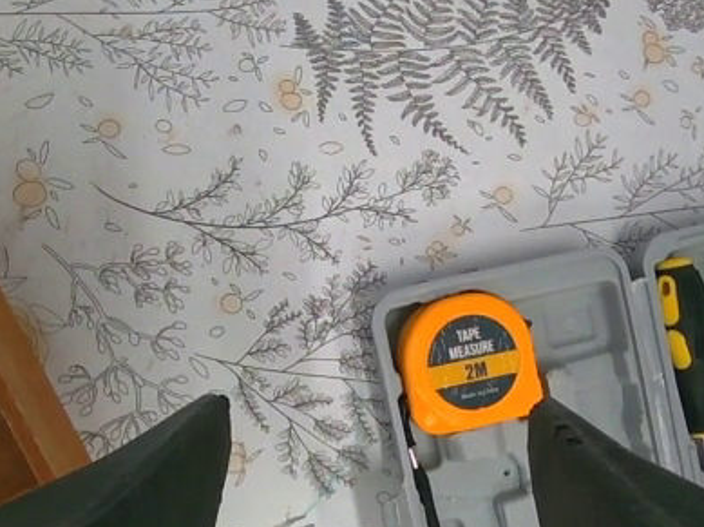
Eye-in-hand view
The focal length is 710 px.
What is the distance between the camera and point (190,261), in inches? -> 12.1 in
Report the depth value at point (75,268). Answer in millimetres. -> 301 mm
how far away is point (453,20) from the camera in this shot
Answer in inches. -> 13.2 in
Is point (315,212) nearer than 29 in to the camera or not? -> Yes
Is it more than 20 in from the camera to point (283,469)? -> No
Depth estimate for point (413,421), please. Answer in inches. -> 11.9 in
